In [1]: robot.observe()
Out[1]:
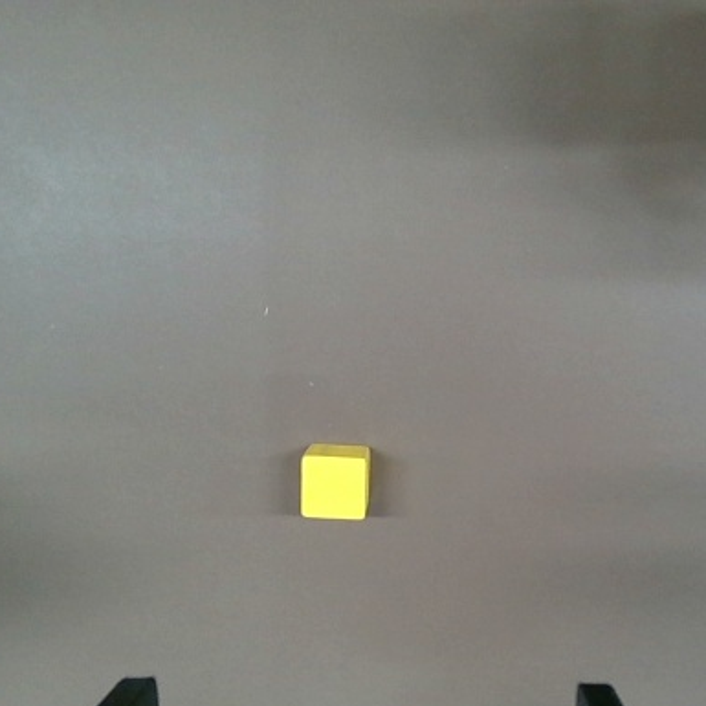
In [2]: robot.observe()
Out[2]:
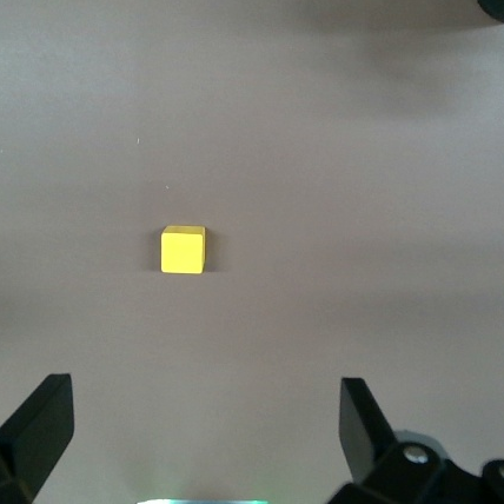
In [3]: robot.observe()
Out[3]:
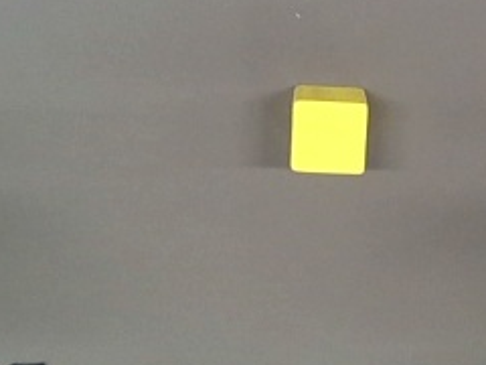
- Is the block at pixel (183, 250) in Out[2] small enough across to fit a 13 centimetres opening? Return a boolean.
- true
